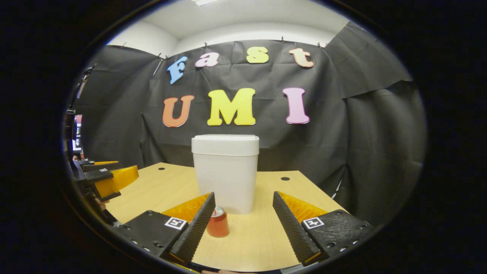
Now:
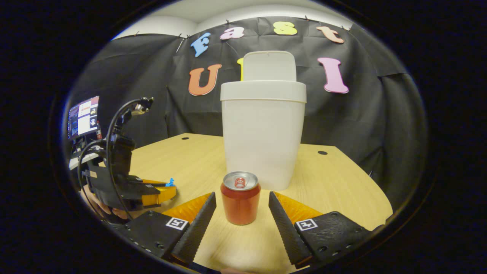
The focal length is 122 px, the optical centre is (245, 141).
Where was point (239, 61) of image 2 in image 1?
[210, 93]
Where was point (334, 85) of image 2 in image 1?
[296, 117]
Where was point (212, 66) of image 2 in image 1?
[185, 97]
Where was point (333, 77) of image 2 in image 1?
[295, 108]
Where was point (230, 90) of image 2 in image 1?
[199, 145]
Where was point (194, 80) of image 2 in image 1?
[168, 110]
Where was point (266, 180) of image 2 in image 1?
[232, 208]
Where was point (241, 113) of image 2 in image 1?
[209, 164]
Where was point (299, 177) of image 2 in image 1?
[261, 204]
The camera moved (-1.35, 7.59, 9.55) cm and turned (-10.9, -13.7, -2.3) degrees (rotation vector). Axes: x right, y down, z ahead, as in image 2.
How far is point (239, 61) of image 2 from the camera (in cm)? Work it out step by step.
Same point in image 1: (210, 93)
Lens distortion: too large to triangulate
Depth ≈ 68.8 cm
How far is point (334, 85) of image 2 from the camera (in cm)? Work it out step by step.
Same point in image 1: (296, 117)
Lens distortion: too large to triangulate
Depth ≈ 49.1 cm
